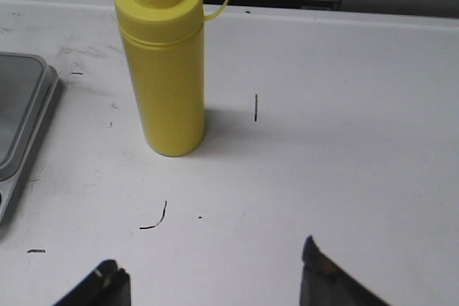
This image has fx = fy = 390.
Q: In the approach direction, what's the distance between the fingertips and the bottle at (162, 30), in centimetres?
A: Approximately 17.7 cm.
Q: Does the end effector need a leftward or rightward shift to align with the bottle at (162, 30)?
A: Left.
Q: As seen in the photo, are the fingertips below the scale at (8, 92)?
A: Yes.
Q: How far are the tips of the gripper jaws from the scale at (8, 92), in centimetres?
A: Approximately 35.1 cm.
